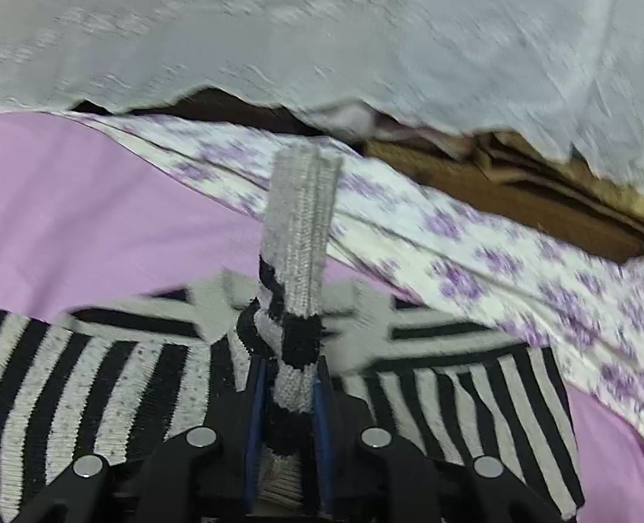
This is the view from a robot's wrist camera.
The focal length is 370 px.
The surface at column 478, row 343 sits 29 centimetres from the camera.
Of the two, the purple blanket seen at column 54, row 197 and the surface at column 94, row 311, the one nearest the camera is the surface at column 94, row 311.
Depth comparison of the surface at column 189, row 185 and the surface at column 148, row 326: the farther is the surface at column 189, row 185.
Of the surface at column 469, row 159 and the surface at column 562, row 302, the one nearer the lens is the surface at column 562, row 302.
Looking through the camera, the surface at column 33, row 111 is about 41 centimetres away.
